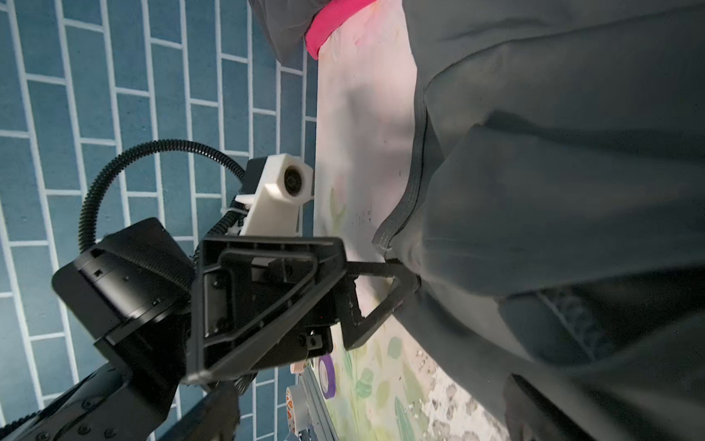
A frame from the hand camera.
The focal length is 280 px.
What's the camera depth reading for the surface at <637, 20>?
about 0.076 meters

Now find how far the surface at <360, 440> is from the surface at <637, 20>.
about 0.357 meters

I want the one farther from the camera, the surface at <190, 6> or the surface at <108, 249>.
the surface at <190, 6>

